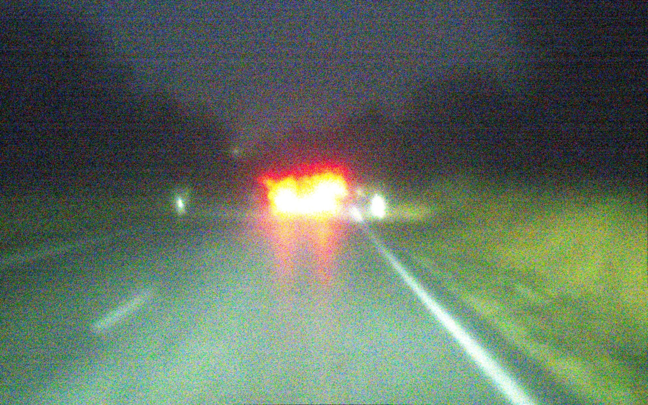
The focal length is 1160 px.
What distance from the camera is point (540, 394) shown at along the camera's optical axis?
8.59 m

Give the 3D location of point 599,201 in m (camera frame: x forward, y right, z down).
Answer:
(26.86, 6.44, 0.07)

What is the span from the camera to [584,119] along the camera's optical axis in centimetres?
2992

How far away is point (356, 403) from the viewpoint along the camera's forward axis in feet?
26.1

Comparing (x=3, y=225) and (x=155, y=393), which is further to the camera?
(x=3, y=225)

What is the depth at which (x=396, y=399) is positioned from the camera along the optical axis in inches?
321

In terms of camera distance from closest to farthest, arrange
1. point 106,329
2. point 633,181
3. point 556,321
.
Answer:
1. point 106,329
2. point 556,321
3. point 633,181

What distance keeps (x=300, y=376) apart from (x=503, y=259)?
1628cm

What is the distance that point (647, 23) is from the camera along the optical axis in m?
23.6

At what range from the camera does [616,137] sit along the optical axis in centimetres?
2645

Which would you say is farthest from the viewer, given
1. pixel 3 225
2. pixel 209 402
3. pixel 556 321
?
pixel 3 225

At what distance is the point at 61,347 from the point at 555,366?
14.6ft

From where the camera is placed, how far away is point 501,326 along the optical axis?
12.4 m

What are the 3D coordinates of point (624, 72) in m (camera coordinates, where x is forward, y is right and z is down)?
(24.10, 6.30, -2.60)

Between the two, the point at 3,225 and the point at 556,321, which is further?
the point at 3,225

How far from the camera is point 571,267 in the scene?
20.1 meters

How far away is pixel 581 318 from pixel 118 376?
6614 millimetres

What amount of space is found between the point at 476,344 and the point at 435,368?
1.62 meters

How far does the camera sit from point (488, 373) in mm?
9589

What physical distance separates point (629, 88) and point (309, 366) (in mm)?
16388

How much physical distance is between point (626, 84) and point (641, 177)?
9.29ft

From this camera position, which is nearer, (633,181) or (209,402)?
(209,402)

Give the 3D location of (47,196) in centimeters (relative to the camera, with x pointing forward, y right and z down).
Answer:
(4459, -1057, -7)
